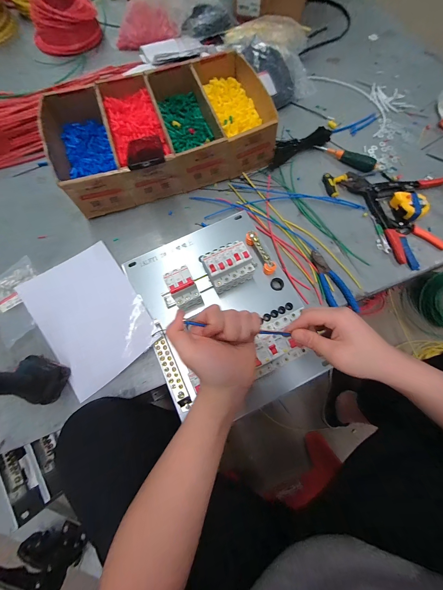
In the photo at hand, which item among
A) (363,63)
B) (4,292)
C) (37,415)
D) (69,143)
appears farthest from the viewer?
(363,63)

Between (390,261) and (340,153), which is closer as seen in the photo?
(390,261)

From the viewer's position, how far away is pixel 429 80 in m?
0.758

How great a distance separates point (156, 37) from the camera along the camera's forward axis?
839mm

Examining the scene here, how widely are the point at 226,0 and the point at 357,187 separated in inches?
44.20

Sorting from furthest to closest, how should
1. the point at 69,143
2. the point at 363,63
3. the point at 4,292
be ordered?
the point at 363,63
the point at 69,143
the point at 4,292

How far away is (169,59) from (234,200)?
22.61 inches

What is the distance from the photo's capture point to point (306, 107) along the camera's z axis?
74.6 cm

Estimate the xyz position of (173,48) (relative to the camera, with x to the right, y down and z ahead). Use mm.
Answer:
(-170, -866, 818)

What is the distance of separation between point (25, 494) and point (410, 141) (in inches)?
52.71

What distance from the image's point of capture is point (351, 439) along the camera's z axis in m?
0.770

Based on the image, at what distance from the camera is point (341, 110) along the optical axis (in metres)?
0.720

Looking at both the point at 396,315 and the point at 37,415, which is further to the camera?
the point at 396,315

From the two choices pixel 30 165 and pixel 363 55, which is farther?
pixel 363 55

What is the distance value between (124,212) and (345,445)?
985 millimetres

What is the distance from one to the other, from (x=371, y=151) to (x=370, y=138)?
0.047 meters

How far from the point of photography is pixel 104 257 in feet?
1.811

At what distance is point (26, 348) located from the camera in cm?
47.5

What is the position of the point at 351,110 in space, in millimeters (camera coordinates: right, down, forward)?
(399, -565, 714)

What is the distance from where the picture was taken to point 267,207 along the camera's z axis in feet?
1.962

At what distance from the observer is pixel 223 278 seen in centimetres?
47.2

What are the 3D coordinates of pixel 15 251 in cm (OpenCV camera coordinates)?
(-52.9, -11.1, 59.8)

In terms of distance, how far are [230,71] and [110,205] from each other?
0.514 meters
